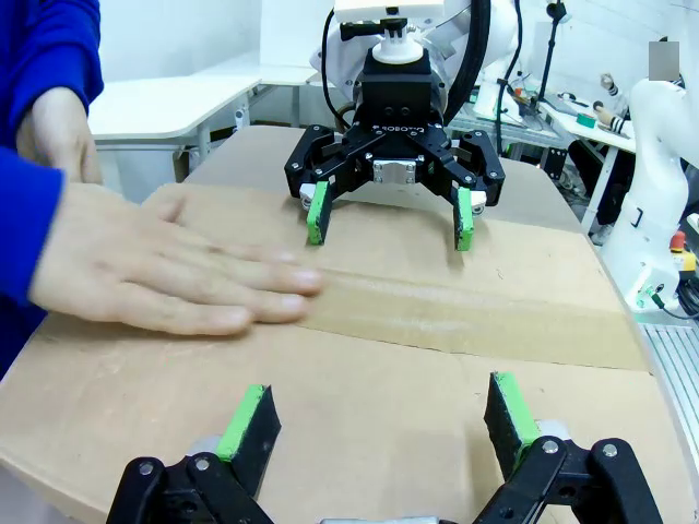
Operator: Which is nearer to us in this shot, the point at (327, 342) or the point at (263, 407)?
Robot: Looks like the point at (263, 407).
Operator: Which is nearer to us in this shot, the point at (504, 164) or the point at (588, 295)?
Robot: Looks like the point at (588, 295).
Operator: Which is nearer to us in this shot, the point at (506, 504) or the point at (306, 324)?
Robot: Looks like the point at (506, 504).
Operator: How far is the point at (128, 84) from where the picture was taken? Roughly is fine.
Robot: Roughly 1125 millimetres.
Operator: Find the distance between the point at (263, 407) and the point at (588, 295). Roughly is fine.
Robot: They're about 211 millimetres apart.
Operator: If you measured straight from the point at (327, 342) to the point at (128, 84) with a ruler, what would you get? Roughly is fine.
Robot: Around 1381 millimetres, point to point.
Operator: Between the point at (306, 324) and the point at (504, 164), what's the distance? Roughly is fine.
Robot: ~613 millimetres
